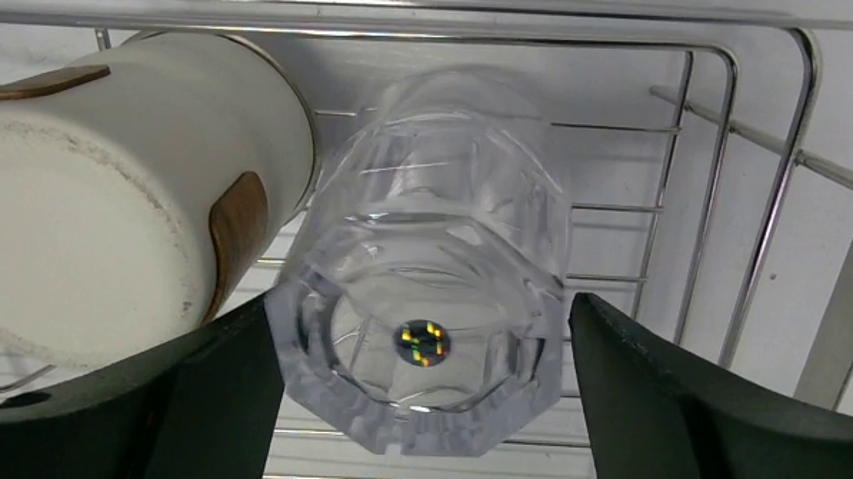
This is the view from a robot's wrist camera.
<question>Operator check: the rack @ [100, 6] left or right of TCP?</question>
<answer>My answer: left.</answer>
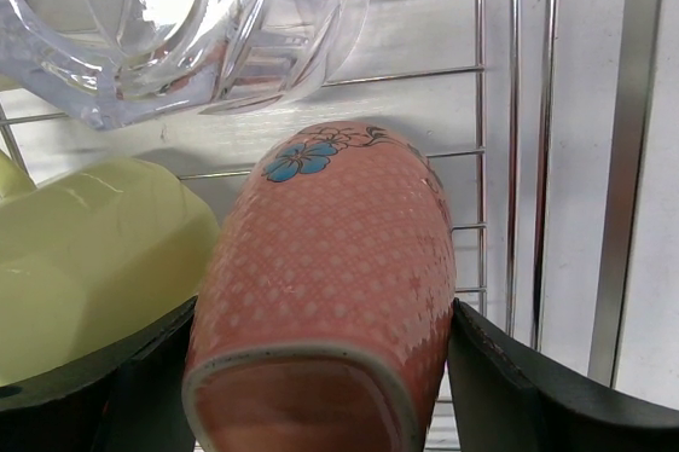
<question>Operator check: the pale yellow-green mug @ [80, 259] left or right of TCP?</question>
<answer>My answer: left.</answer>
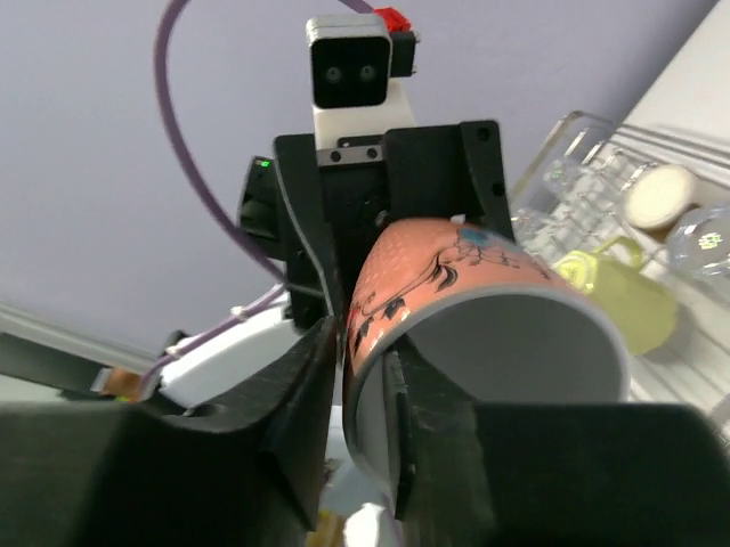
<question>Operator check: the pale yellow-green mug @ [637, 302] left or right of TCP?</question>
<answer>My answer: right.</answer>
